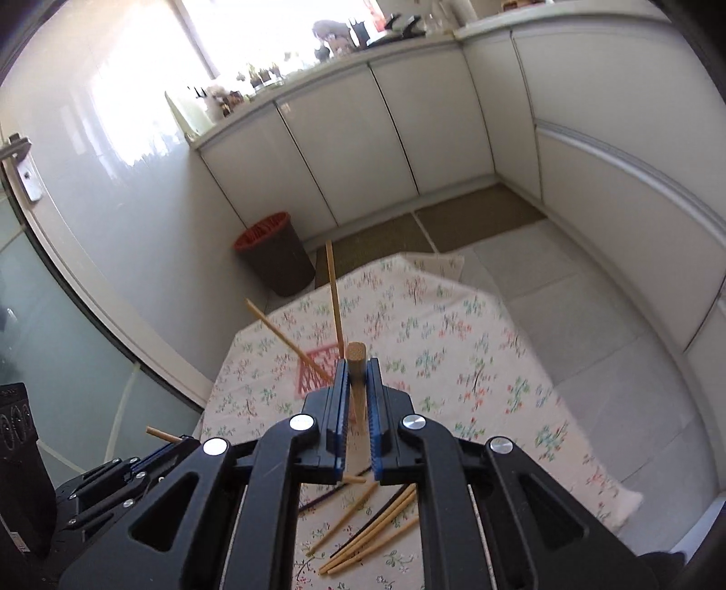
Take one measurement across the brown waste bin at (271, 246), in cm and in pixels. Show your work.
Actual size ~ 22.4 cm
Opposite edges: (253, 269), (302, 245)
Size in pixels = sqrt((302 - 253)**2 + (269 - 245)**2) = 55 px
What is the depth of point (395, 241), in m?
1.163
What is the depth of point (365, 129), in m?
0.987
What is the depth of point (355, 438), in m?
0.369
